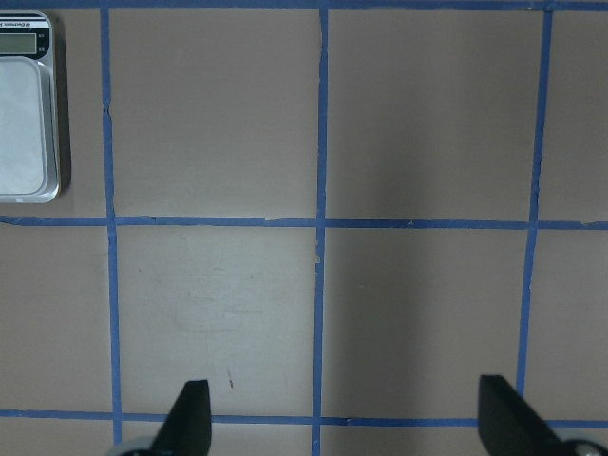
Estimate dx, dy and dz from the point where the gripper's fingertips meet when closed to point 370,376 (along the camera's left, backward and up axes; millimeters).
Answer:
(-61, -349, -115)

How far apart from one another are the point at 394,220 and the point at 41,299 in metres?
0.41

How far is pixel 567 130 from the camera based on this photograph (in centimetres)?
48.0

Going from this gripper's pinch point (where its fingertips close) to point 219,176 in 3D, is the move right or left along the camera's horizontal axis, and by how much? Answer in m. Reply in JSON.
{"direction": "left", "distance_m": 0.109}

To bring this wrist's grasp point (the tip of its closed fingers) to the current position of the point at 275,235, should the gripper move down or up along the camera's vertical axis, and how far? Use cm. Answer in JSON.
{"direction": "up", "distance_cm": 5.0}

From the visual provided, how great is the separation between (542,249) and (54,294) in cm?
55.3

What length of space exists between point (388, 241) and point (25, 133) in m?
0.40

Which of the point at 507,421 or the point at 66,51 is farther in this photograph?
the point at 66,51

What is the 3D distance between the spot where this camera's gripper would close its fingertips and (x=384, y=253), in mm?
344

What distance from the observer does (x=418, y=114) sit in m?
0.48

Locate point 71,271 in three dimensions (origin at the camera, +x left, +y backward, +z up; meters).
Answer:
(0.266, -0.493, -0.050)

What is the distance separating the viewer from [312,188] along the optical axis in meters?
0.49

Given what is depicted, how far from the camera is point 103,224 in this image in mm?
490

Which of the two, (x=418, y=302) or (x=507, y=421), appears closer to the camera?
(x=507, y=421)

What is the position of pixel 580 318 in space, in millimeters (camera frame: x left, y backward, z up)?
(-313, -502, -105)

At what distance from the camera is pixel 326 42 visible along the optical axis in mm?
471

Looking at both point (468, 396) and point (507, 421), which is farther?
point (468, 396)

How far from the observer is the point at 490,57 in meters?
0.47

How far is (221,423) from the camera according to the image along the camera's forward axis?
0.52 metres

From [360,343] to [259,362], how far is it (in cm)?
11.8

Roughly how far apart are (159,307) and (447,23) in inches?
17.52

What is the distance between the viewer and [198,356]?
0.51 metres

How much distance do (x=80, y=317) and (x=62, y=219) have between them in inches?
4.44

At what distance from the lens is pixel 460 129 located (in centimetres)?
48.1

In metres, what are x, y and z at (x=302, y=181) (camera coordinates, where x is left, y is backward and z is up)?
(0.006, -0.487, 0.050)
